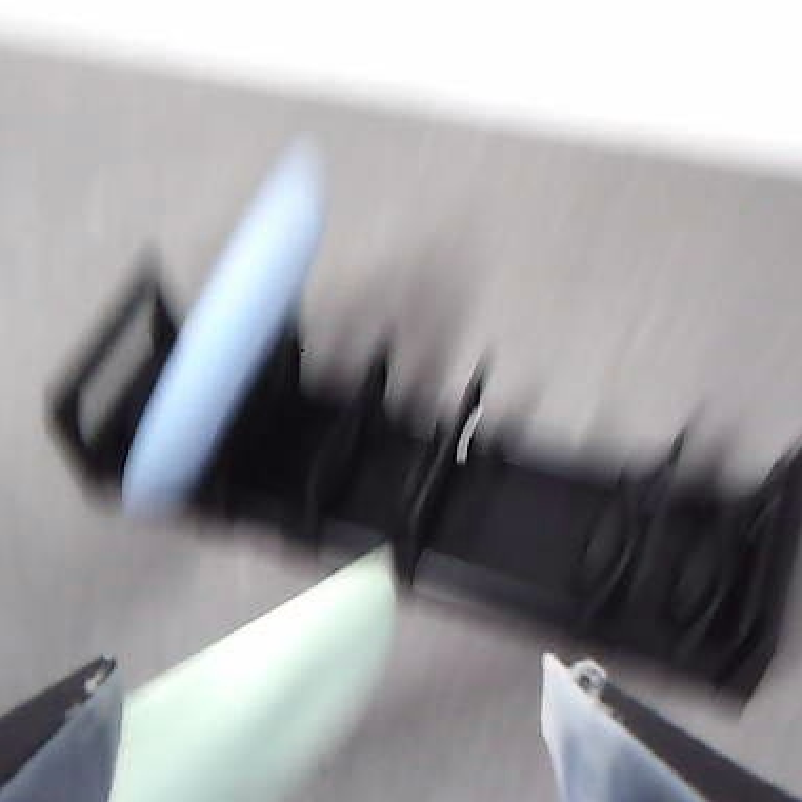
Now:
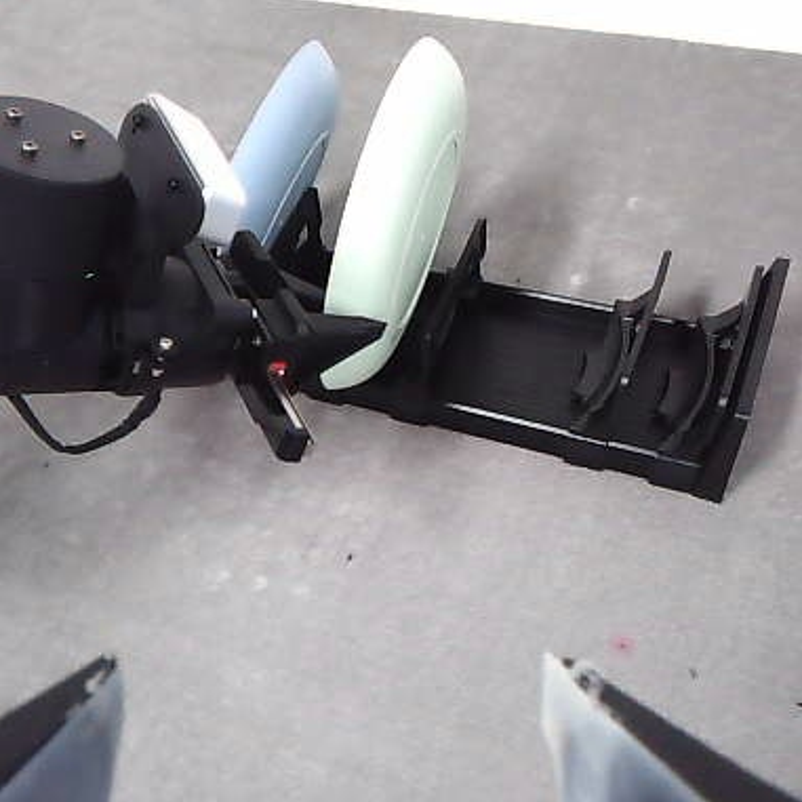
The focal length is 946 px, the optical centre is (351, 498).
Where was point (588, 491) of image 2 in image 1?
hidden
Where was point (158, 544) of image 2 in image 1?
hidden
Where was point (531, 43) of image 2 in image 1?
[532, 153]
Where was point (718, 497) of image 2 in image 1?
[741, 705]
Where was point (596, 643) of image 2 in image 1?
out of view
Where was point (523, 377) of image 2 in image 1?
[521, 547]
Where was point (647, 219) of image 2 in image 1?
[657, 362]
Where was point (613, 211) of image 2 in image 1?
[620, 351]
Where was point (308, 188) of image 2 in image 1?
[287, 330]
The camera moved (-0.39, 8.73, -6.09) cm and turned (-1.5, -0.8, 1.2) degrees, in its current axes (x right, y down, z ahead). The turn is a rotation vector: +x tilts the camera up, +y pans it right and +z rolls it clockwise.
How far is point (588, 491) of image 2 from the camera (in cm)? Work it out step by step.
In image 1: hidden, so can't triangulate
Estimated depth: about 55.4 cm
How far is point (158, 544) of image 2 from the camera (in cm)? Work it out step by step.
In image 1: hidden, so can't triangulate
Estimated depth: about 57.1 cm
